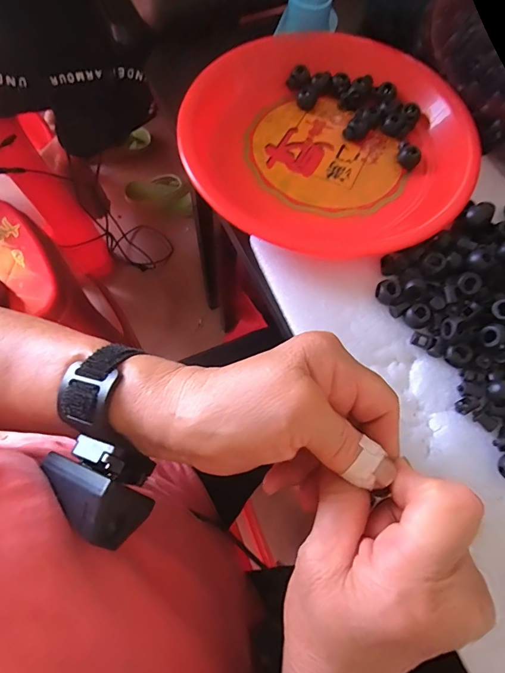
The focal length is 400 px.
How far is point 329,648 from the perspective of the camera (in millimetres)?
163

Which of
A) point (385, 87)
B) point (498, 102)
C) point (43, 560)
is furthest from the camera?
point (385, 87)

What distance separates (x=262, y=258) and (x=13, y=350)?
0.570 feet

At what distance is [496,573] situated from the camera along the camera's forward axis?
0.780ft

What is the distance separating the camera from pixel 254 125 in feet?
1.141

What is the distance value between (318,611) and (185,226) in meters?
1.087

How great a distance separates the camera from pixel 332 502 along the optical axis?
188 mm

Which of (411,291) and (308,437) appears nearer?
(308,437)

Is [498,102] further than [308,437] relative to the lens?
Yes

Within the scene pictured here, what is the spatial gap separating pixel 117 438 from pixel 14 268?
1.827 ft

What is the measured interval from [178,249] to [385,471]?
101.8cm

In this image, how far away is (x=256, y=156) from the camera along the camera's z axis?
33.0 centimetres

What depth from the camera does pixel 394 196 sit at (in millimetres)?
323

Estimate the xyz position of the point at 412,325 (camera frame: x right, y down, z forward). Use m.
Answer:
(0.112, -0.008, 0.282)

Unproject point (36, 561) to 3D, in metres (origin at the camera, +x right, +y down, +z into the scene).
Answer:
(-0.098, 0.102, 0.182)

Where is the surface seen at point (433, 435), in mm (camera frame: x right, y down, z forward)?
(120, 65, 267)

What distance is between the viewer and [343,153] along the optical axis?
33.3cm

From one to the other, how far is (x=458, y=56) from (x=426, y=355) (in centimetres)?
25.0

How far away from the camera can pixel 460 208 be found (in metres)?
0.293

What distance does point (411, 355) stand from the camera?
0.924 ft

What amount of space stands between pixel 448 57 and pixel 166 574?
44.5 centimetres

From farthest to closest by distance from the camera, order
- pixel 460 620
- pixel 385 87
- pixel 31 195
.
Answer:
pixel 31 195
pixel 385 87
pixel 460 620

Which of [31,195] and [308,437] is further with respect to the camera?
[31,195]
